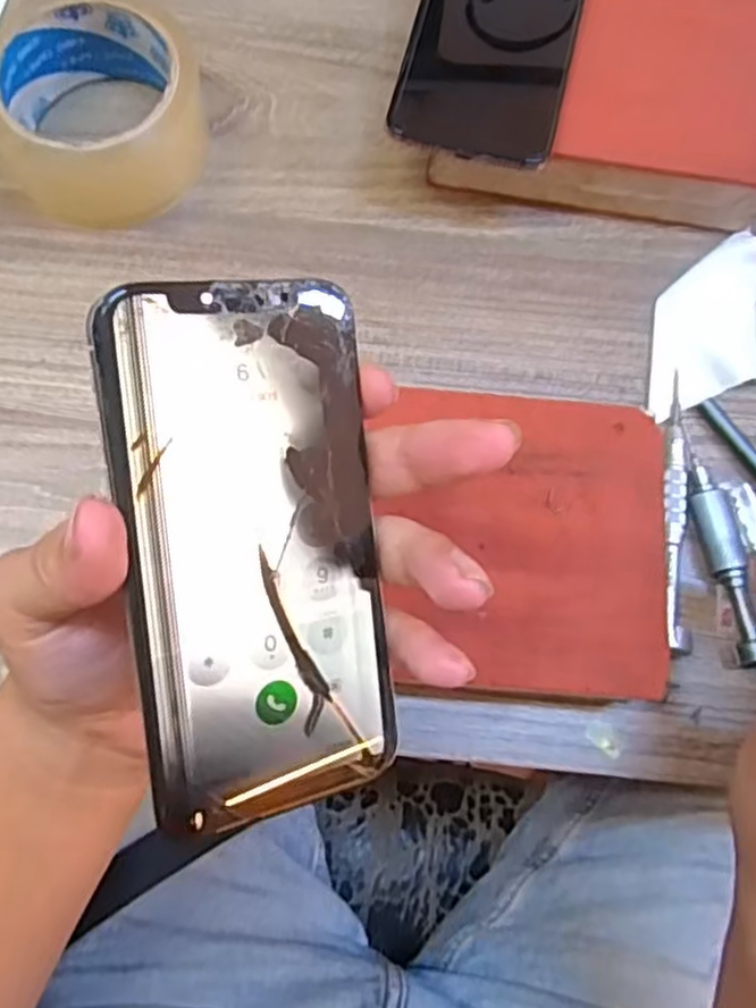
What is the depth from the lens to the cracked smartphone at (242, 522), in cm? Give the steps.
Edge pixels: (217, 282), (274, 814)
Actual size parallel to the image plane ~ 14.0 cm
Size in pixels = sqrt((274 - 217)**2 + (814 - 282)**2) = 535 px
Focal length ~ 800 px
Distance from the camera = focal length * actual size / size in pixels = 800 * 14.0 / 535 = 20.9 cm
